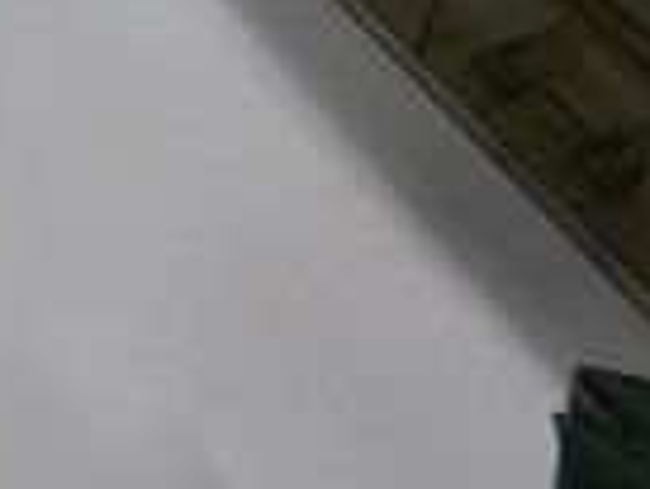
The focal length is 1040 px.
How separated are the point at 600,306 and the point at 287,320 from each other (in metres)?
0.055

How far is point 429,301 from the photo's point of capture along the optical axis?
18.4 centimetres

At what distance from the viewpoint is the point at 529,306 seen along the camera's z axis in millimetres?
187

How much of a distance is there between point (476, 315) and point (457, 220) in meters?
0.021

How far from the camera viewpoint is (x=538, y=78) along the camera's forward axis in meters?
0.191

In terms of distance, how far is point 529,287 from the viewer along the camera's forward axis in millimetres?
190

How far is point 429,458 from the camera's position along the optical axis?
16.4 centimetres

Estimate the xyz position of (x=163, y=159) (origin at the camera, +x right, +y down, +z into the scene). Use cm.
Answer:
(-3.0, -1.6, 19.2)

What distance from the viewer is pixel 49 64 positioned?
0.662ft

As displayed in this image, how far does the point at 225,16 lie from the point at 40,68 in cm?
4.1

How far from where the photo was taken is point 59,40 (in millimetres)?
207

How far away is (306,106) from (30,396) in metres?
0.083

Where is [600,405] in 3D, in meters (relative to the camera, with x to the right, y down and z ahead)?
(0.024, 0.015, 0.098)

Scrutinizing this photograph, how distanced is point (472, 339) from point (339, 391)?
26 millimetres

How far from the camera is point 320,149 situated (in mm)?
201

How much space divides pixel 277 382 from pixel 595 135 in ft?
0.219

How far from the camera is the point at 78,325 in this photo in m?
0.165

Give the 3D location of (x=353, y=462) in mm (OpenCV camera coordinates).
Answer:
(4, 34, 161)
